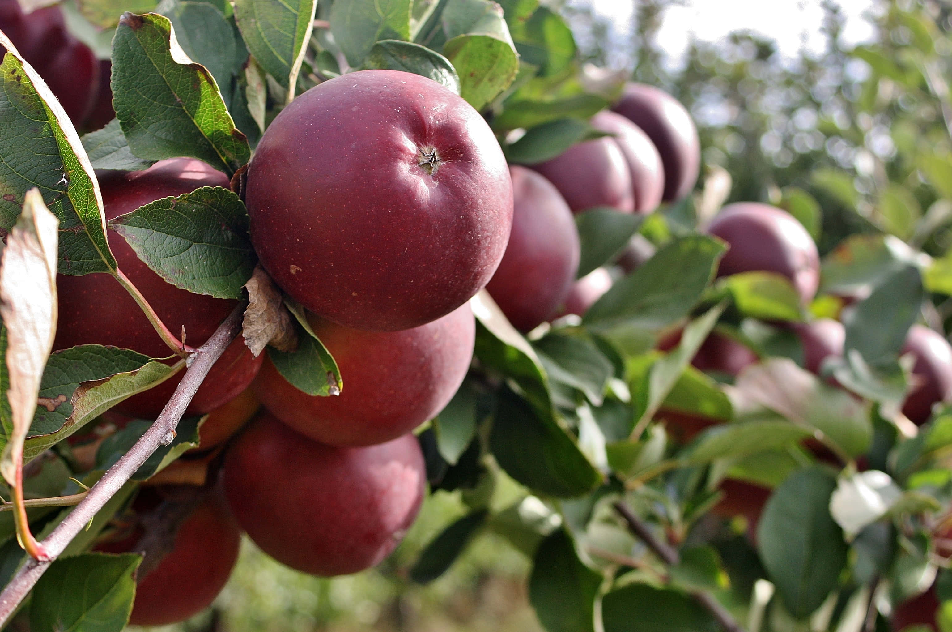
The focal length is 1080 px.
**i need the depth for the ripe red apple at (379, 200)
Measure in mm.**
290

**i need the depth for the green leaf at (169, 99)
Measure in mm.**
314

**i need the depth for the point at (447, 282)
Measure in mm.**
301

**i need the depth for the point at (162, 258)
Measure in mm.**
293

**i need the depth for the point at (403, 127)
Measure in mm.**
297

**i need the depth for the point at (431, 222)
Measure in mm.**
294

